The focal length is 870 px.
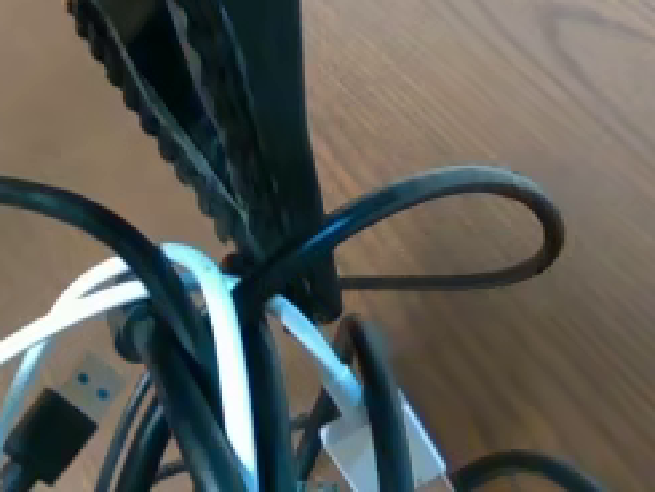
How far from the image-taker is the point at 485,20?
0.557 m

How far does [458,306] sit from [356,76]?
0.569ft

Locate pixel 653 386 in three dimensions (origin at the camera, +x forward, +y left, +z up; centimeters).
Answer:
(38.6, -14.0, -6.1)

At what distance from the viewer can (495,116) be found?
1.636ft

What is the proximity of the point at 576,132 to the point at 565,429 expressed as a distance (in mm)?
187

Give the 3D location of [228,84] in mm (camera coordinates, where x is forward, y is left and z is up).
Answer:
(129, 15, 24)

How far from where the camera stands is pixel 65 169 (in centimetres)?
46.5

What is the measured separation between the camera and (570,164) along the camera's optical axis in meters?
0.474

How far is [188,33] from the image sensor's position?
0.432ft

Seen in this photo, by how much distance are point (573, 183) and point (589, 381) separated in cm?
12.0

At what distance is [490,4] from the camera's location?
0.568m

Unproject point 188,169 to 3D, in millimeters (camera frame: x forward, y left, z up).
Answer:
(157, 26, 14)

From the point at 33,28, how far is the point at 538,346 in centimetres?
36.8

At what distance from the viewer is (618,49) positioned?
1.771ft

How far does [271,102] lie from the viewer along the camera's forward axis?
128 millimetres

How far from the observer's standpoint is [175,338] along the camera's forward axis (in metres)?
0.108

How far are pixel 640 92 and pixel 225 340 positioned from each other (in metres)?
0.462
